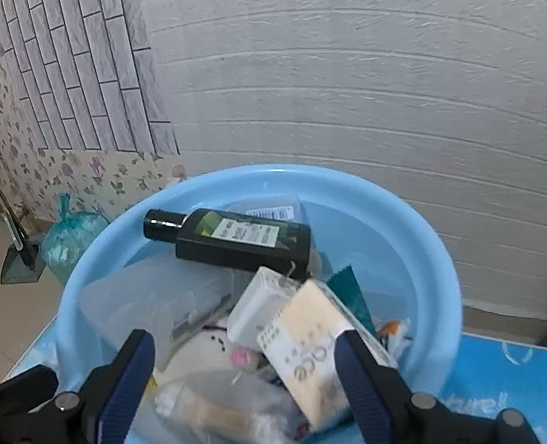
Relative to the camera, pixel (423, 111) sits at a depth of 548 mm.
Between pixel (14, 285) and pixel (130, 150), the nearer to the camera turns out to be pixel (130, 150).
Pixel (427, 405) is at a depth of 69 mm.
